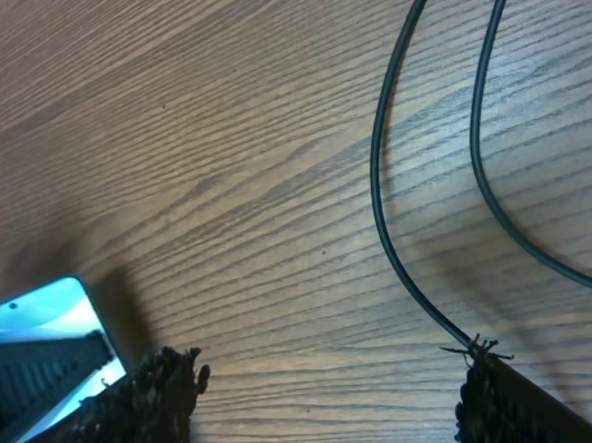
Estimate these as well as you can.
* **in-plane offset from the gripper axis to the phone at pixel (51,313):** 7.0in to the left, then 3.6in down.
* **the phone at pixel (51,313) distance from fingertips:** 9.6in.
